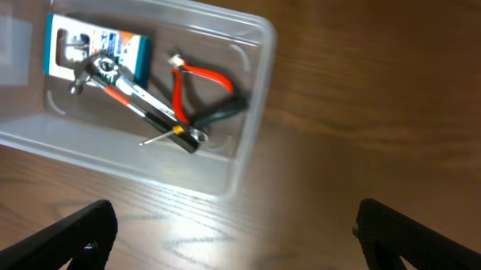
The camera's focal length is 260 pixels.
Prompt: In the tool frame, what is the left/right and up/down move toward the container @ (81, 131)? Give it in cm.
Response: In the gripper's own frame, pointing the fingers straight at the container @ (81, 131) calls for a shift of 21.9 cm to the left and 8.9 cm down.

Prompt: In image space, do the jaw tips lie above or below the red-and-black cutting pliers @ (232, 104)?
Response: The jaw tips appear below the red-and-black cutting pliers @ (232, 104) in the photo.

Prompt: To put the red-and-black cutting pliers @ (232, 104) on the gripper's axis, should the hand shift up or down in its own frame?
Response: You'd move down.

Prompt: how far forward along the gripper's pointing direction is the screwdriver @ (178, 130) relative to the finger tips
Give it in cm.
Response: About 23.4 cm along the axis.

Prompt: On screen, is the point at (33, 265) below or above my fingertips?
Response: In the picture, the point at (33, 265) is below the fingertips.

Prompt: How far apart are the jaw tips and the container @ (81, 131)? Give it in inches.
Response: About 13.8 in from the container @ (81, 131).

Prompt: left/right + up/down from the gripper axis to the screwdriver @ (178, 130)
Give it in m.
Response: The gripper should go 0.071 m to the left and 0.074 m down.

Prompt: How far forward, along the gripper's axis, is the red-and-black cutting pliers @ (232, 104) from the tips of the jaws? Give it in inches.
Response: About 9.6 in, forward only.

